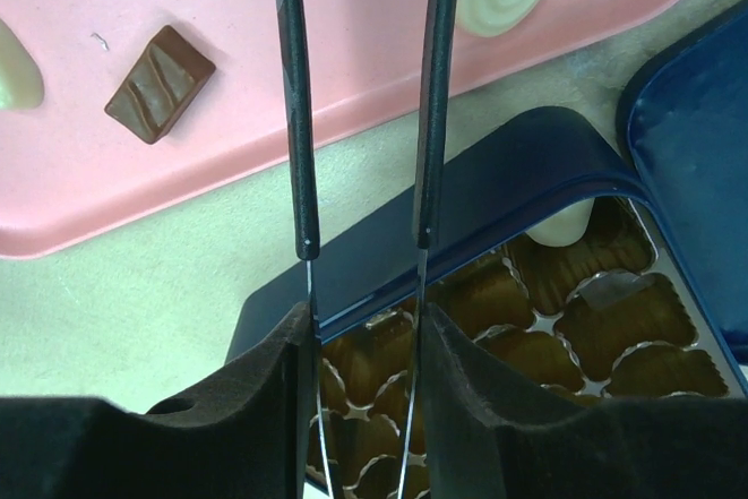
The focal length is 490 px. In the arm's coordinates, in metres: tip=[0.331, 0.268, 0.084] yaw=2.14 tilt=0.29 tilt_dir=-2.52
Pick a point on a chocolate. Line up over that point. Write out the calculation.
Chocolate: pixel (171, 71)
Where the gripper would land: (370, 212)
Gap right in the picture ≈ -0.064 m
Gap up in the picture ≈ 0.058 m
Picture right, in the arm's axes = (cos(yaw), sin(yaw)) = (cos(2.14), sin(2.14)) = (-0.539, 0.842)
Picture up, in the arm's axes = (-sin(yaw), cos(yaw)) = (-0.842, -0.539)
Move = gap right * picture right + gap up * picture up = -0.064 * (-0.539, 0.842) + 0.058 * (-0.842, -0.539) = (-0.014, -0.085) m
Goal = tip + move = (0.331, 0.268) + (-0.014, -0.085) = (0.317, 0.183) m
Length of the move = sqrt((-0.014)^2 + (-0.085)^2) = 0.086 m
Lined up before the move (within 0.02 m)? 0.086 >= 0.02, so no
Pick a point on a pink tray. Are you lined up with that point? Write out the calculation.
Pink tray: pixel (22, 181)
Where the gripper would land: (370, 212)
Gap right in the picture ≈ -0.143 m
Gap up in the picture ≈ 0.011 m
Picture right, in the arm's axes = (cos(yaw), sin(yaw)) = (cos(2.14), sin(2.14)) = (-0.539, 0.842)
Picture up, in the arm's axes = (-sin(yaw), cos(yaw)) = (-0.842, -0.539)
Move = gap right * picture right + gap up * picture up = -0.143 * (-0.539, 0.842) + 0.011 * (-0.842, -0.539) = (0.068, -0.126) m
Goal = tip + move = (0.331, 0.268) + (0.068, -0.126) = (0.399, 0.142) m
Length of the move = sqrt(0.068^2 + (-0.126)^2) = 0.143 m
Lined up (within 0.02 m)? 0.143 >= 0.02, so no
